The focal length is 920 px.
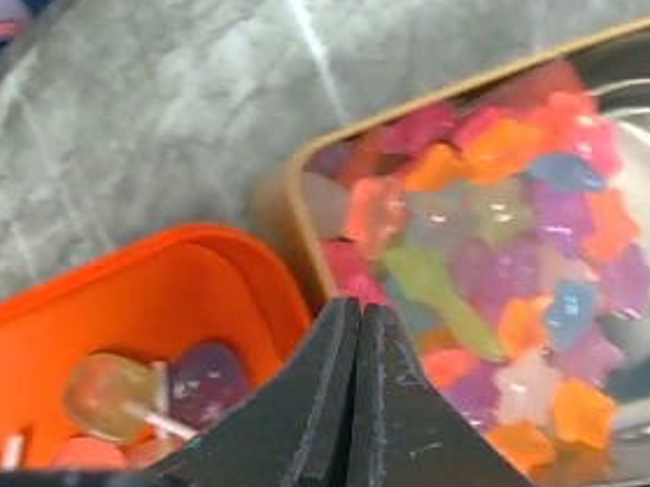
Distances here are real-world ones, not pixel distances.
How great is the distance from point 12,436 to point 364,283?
0.311ft

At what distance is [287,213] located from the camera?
237 millimetres

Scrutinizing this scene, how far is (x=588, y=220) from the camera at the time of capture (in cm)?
24.9

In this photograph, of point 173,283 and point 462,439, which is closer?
point 462,439

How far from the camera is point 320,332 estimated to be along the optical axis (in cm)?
12.8

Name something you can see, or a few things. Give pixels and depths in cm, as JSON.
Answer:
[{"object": "orange tray", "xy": [10, 350], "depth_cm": 23.4}]

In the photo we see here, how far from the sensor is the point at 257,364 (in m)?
0.251

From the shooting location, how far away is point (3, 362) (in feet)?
0.765

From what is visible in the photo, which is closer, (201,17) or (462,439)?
(462,439)

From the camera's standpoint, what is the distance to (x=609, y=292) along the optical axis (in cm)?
25.1

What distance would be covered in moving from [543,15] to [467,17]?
27 mm

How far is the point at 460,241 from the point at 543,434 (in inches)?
2.27

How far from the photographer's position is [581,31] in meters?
0.289

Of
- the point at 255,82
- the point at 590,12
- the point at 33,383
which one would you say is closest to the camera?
the point at 33,383

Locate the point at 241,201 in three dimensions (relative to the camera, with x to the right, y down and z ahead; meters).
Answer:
(-0.023, -0.012, 0.255)

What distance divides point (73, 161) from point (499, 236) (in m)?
0.114

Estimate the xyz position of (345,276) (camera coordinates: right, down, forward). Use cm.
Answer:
(0.6, 0.8, 23.1)

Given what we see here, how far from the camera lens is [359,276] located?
0.233m
